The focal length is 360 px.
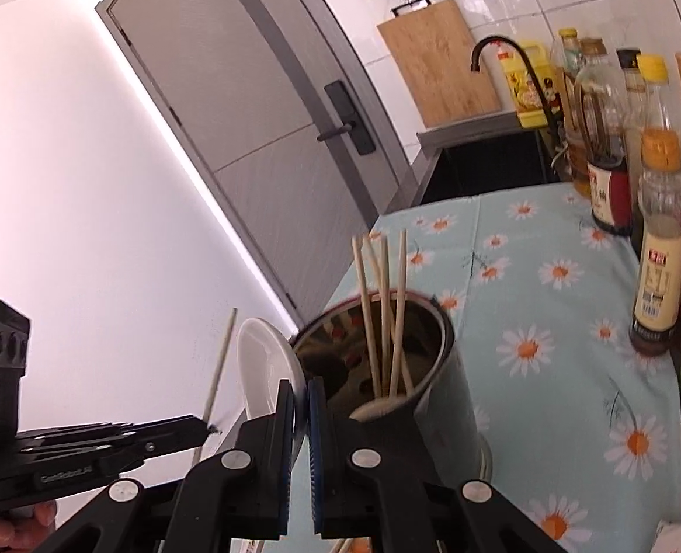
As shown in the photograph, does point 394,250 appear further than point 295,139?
No

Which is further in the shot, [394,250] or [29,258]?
[29,258]

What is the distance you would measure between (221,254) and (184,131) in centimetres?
61.7

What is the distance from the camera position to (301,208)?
148.3 centimetres

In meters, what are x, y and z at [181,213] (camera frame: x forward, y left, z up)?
(1.502, 0.711, 0.297)

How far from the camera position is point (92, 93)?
1131 millimetres

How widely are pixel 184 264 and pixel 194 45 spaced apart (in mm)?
962

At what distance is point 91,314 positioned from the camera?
1127 millimetres

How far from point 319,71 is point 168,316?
114.9cm

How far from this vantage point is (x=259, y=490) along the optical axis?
6.6 centimetres

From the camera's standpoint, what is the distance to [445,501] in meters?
0.068

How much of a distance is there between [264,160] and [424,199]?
2.802 feet

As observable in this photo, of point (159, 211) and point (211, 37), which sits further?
point (159, 211)

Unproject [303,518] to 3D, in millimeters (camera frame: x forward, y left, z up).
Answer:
(270, 27, -218)

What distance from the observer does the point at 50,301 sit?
0.996 meters

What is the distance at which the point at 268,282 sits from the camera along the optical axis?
1846mm

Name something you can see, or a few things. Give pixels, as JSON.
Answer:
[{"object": "white ceramic spoon", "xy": [266, 364]}]

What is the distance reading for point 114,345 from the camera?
119.0cm
